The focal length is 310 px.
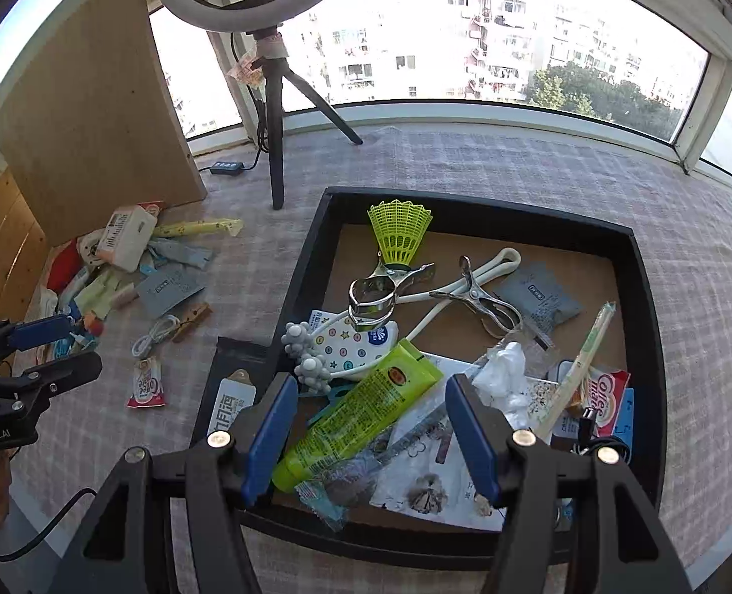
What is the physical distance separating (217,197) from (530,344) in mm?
436

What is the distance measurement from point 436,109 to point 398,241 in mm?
295

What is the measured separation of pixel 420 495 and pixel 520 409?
90 millimetres

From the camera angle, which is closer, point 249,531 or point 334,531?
point 334,531

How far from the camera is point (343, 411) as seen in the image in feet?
0.715

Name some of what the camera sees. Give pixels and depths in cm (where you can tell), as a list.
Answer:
- green tube (365, 410): 21.1 cm
- shuttlecock (399, 230): 27.6 cm
- tray (645, 314)
- crumpled bag (504, 375): 18.3 cm

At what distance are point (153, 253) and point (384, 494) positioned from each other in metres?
0.395

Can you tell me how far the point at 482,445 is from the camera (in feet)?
0.240

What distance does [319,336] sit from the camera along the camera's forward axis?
249 mm

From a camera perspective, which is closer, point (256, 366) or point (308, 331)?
point (308, 331)

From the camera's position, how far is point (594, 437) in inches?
6.88

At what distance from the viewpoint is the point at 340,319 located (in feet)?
0.835

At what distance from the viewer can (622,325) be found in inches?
9.56

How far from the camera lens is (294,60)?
36.6 cm

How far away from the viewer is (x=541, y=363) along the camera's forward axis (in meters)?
0.202

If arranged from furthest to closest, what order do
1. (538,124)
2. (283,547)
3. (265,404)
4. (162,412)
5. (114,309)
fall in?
(538,124) → (114,309) → (162,412) → (283,547) → (265,404)

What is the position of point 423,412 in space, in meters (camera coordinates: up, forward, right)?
(-0.081, 0.203, 0.040)

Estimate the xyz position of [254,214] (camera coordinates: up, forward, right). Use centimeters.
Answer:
(10.7, 37.1, -14.3)
